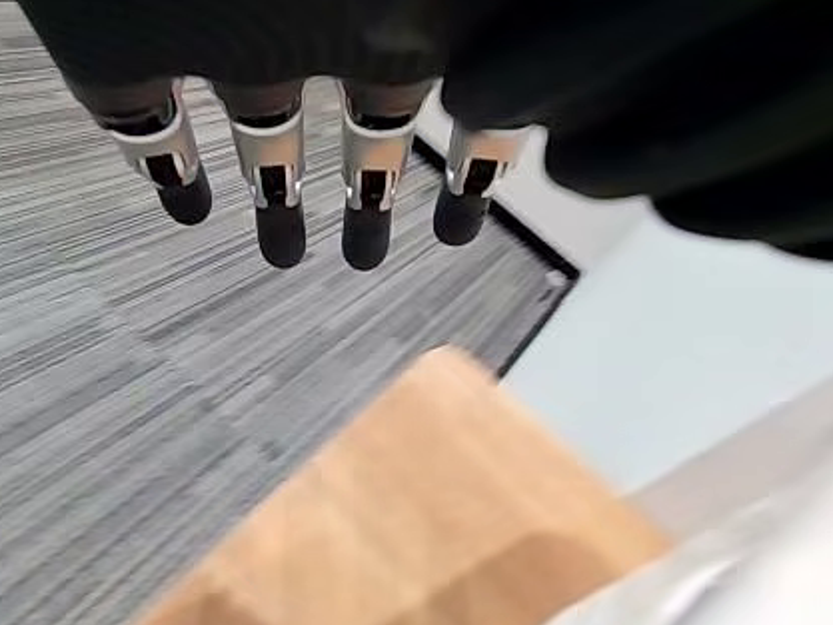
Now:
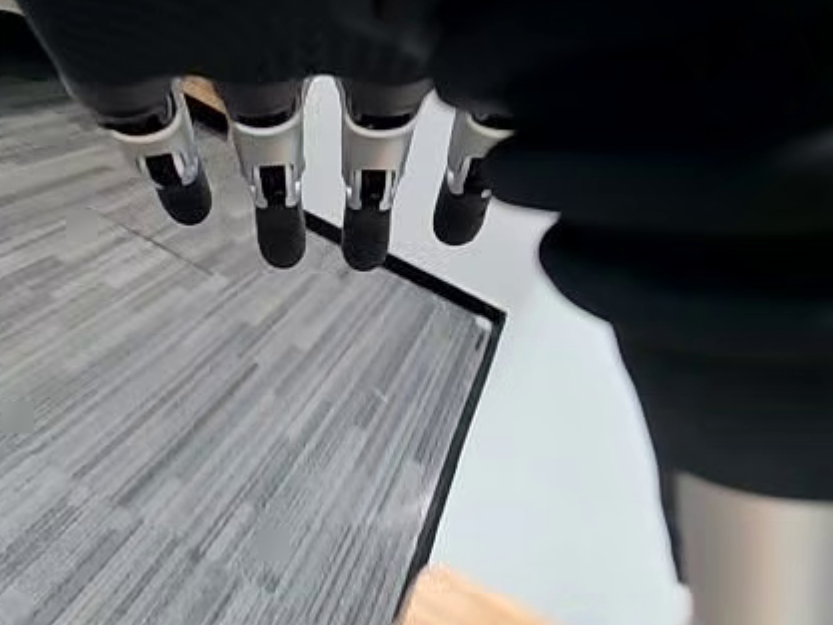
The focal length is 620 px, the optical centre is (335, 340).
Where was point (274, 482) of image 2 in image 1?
[302, 365]
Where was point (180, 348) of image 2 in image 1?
[240, 216]
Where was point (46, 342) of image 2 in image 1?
[112, 176]
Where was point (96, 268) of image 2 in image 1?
hidden
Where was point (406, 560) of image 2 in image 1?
hidden
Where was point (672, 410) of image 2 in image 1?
on the gripper
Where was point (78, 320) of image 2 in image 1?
hidden
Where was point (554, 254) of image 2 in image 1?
on the gripper
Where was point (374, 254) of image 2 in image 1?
on the gripper
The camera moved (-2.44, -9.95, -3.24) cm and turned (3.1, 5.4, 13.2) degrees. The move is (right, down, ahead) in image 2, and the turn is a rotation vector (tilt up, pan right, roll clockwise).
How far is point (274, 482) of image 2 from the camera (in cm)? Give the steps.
Match in image 1: (302, 365)
Lens distortion: small
Without the rotation = (302, 365) rotated by (-3.1, -5.4, -13.2) degrees = (254, 413)
Parallax in y = 413 − 482 = -69 px
Pixels from centre = 413 − 340 = 73 px
Depth = (focal length × move down − pixels from centre × move ahead) / parallax = (620 × (-9.95) − 73 × (-3.24)) / (-69) = (-6169 − (-236.52)) / (-69) = -5932.48 / (-69) = 86.0 cm
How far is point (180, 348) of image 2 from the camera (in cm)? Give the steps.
Match in image 1: (240, 216)
Lens distortion: small
Without the rotation = (240, 216) rotated by (-3.1, -5.4, -13.2) degrees = (158, 280)
Parallax in y = 280 − 348 = -68 px
Pixels from centre = 280 − 340 = -60 px
Depth = (focal length × move down − pixels from centre × move ahead) / parallax = (620 × (-9.95) − (-60) × (-3.24)) / (-68) = (-6169 − 194.4) / (-68) = -6363.4 / (-68) = 93.6 cm
